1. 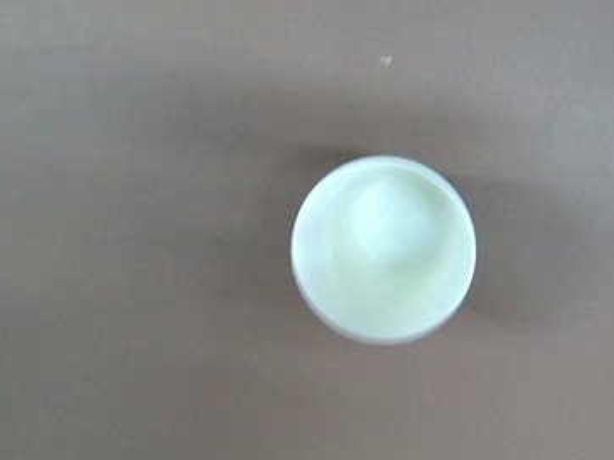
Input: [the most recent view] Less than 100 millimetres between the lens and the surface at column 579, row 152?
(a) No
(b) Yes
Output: a
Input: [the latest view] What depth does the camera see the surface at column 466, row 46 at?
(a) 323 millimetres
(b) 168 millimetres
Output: a
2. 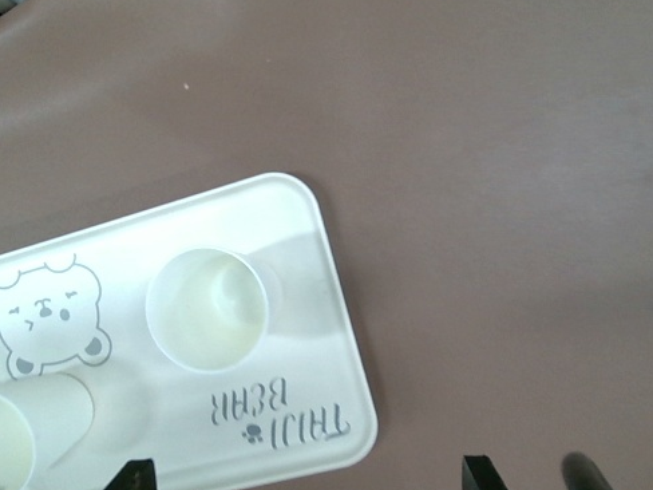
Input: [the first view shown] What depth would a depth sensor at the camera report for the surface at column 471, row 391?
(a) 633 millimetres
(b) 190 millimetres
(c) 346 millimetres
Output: c
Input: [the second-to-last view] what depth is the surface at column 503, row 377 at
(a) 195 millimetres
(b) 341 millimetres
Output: b
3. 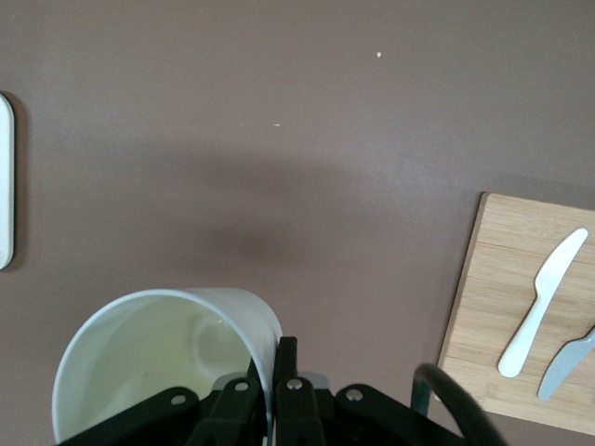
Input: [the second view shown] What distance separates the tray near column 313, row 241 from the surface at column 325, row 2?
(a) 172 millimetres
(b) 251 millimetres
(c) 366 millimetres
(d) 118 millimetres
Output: a
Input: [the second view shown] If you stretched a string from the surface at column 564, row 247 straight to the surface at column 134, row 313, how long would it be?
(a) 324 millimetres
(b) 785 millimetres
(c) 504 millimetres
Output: a
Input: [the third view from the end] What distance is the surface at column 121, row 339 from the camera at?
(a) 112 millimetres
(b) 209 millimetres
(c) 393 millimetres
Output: c
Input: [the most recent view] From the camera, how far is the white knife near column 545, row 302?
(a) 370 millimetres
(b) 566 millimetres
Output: a
